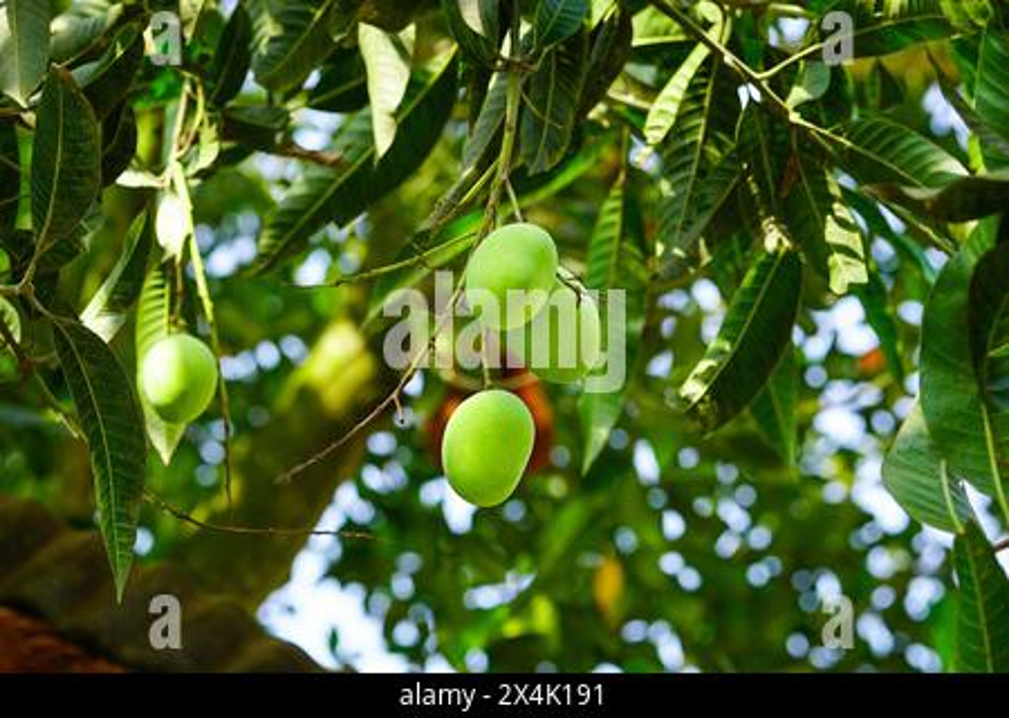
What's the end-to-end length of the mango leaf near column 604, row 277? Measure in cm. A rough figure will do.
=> 25 centimeters.
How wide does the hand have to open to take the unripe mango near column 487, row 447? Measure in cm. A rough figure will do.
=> 7 centimeters.
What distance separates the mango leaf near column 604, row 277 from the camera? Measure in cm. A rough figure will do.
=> 223 centimeters.
